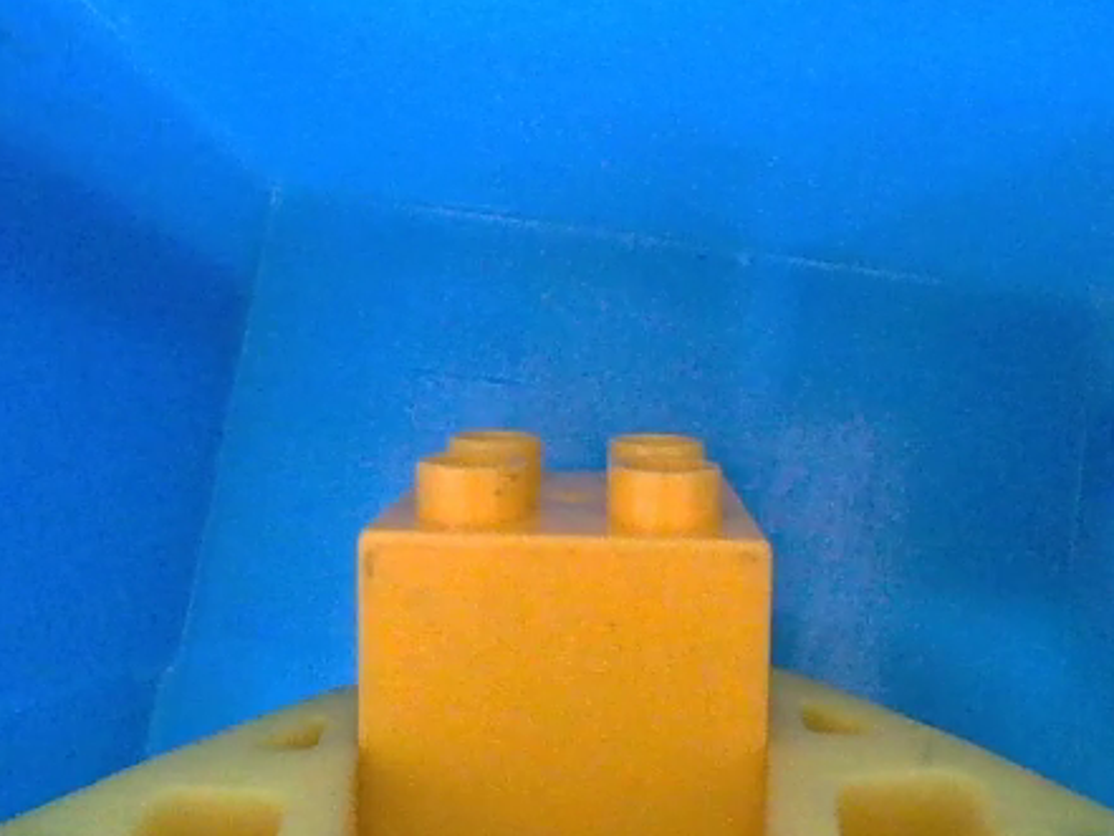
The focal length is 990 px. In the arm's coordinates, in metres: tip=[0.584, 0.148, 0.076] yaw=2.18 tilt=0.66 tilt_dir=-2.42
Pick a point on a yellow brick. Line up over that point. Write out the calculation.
Yellow brick: at (567, 665)
Where the gripper would land: (555, 735)
Error right in the picture ≈ 0.003 m
Error up in the picture ≈ 0.008 m
Picture right, in the arm's axes = (cos(yaw), sin(yaw)) = (cos(2.18), sin(2.18)) = (-0.572, 0.820)
Picture up, in the arm's axes = (-sin(yaw), cos(yaw)) = (-0.820, -0.572)
Move = error right · picture right + error up · picture up = 0.003 · (-0.572, 0.820) + 0.008 · (-0.820, -0.572) = (-0.008, -0.002) m
Goal = tip + move = (0.584, 0.148) + (-0.008, -0.002) = (0.576, 0.146) m
Length of the move = √((-0.008)² + (-0.002)²) = 0.008 m
Lined up already (within 0.02 m)? 0.008 < 0.02, so yes
